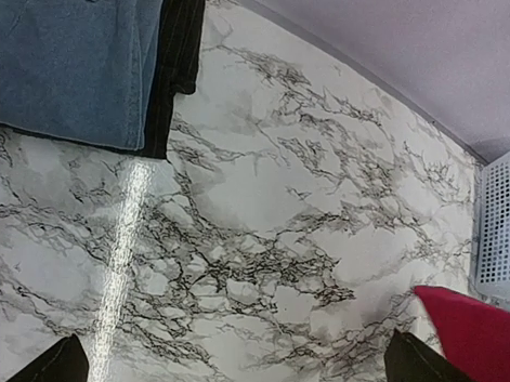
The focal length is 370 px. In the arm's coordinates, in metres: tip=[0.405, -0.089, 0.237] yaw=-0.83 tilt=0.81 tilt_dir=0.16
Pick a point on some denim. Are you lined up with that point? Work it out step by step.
Denim: pixel (27, 31)
Going straight down, the gripper lands at: (103, 287)
Offset right in the picture ≈ -0.086 m
Offset up in the picture ≈ 0.191 m
Picture right, in the arm's axes = (cos(yaw), sin(yaw)) = (cos(-0.83), sin(-0.83)) = (0.675, -0.738)
Picture up, in the arm's axes = (-sin(yaw), cos(yaw)) = (0.738, 0.675)
Move = offset right · picture right + offset up · picture up = -0.086 · (0.675, -0.738) + 0.191 · (0.738, 0.675) = (0.083, 0.192) m
New position = tip + move = (0.405, -0.089) + (0.083, 0.192) = (0.488, 0.103) m
Length of the move = √(0.083² + 0.192²) = 0.209 m
Lined up (within 0.02 m)? 0.209 ≥ 0.02, so no
